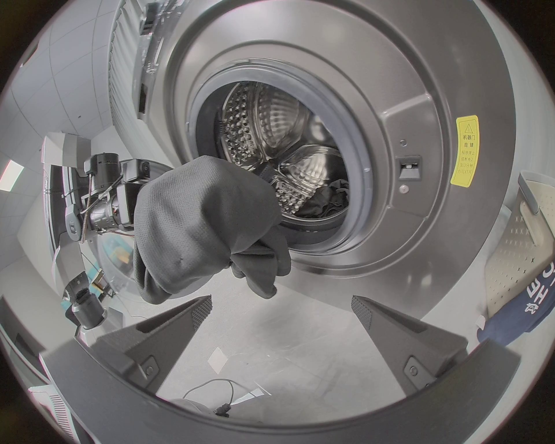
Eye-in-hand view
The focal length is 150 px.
Who's farther from the camera here, the spot at pixel (323, 163) or the spot at pixel (203, 290)?
=> spot at pixel (203, 290)
Would you say the spot at pixel (308, 293) or the spot at pixel (379, 213) is farther from the camera?
=> spot at pixel (308, 293)
Depth check: which is nearer the camera, the spot at pixel (350, 133) or the spot at pixel (299, 249)?
=> spot at pixel (350, 133)
